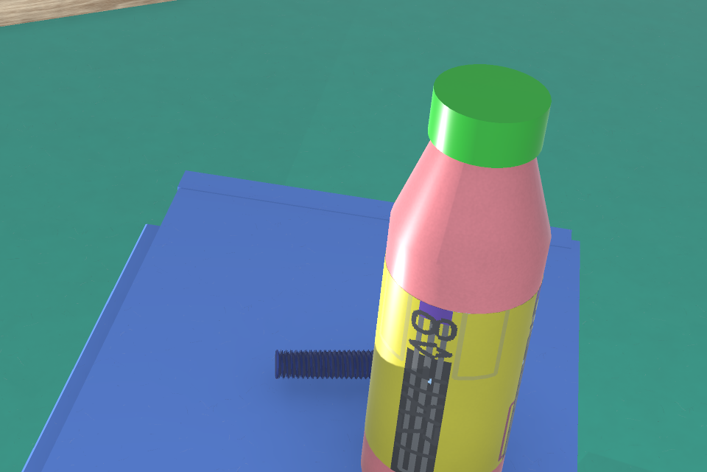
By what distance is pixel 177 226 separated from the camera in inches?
19.52

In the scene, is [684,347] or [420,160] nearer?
[420,160]

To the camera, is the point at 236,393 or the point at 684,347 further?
the point at 684,347

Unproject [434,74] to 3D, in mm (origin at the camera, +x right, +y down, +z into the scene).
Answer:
(210, -420, 3349)

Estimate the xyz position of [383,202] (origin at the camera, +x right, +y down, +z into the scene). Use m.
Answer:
(0.012, -0.014, 0.520)

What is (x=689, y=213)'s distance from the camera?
291.4 centimetres

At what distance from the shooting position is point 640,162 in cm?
307.6

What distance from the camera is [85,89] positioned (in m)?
3.140

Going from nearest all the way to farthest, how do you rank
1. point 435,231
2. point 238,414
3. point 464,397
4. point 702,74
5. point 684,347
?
1. point 435,231
2. point 464,397
3. point 238,414
4. point 684,347
5. point 702,74

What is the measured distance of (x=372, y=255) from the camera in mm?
491

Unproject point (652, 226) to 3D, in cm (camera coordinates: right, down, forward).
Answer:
(66.5, -2.2, 286.0)

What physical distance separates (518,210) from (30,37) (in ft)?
10.408

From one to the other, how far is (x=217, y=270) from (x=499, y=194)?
0.575 feet

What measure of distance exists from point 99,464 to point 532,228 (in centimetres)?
15.5

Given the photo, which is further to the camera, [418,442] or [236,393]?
[236,393]

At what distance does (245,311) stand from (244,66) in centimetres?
289.0

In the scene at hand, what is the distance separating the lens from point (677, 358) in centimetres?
249.4

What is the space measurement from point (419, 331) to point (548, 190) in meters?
2.634

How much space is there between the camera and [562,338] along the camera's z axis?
0.459 meters

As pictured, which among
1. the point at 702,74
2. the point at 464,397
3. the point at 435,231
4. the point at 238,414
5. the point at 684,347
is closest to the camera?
the point at 435,231

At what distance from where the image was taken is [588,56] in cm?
350.8

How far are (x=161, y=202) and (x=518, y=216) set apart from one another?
2491mm

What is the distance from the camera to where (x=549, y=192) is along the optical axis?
2.938 metres
